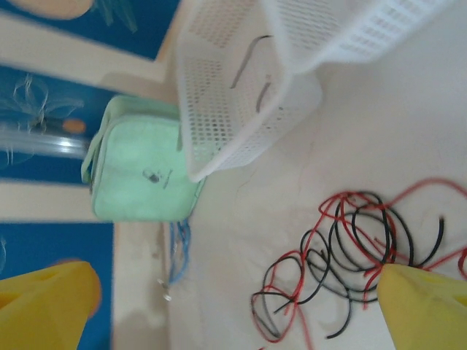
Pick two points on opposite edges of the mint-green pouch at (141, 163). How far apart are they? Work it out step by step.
Actual size ≈ 26.3 cm
Endpoints: (141, 220), (142, 98)
Size in pixels = √((142 − 141)² + (220 − 98)²) = 122 px
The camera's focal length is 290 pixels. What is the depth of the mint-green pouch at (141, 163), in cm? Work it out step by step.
Depth = focal length × actual size ÷ size in pixels = 290 × 26.3 ÷ 122 = 62.5 cm
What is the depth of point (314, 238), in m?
0.37
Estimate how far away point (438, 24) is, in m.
0.27
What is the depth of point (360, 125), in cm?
33.2
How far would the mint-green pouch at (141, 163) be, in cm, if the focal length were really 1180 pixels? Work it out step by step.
Depth = focal length × actual size ÷ size in pixels = 1180 × 26.3 ÷ 122 = 254.4 cm
